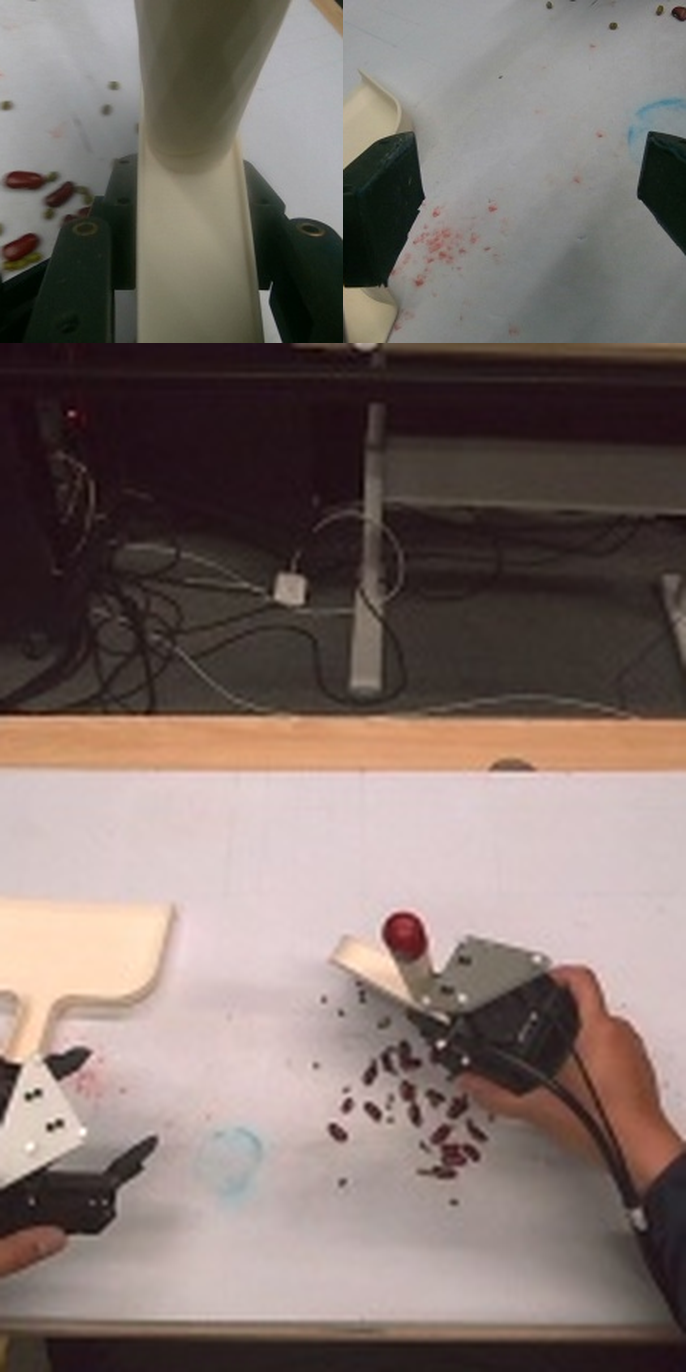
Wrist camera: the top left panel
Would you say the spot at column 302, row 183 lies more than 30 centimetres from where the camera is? No.
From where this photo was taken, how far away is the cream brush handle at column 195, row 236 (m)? 0.077 metres.
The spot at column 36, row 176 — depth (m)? 0.135 metres.
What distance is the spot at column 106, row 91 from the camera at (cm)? 17.4 centimetres.
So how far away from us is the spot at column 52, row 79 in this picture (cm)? 16.3 centimetres.
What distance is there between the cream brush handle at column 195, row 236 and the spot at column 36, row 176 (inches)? 3.5 inches.
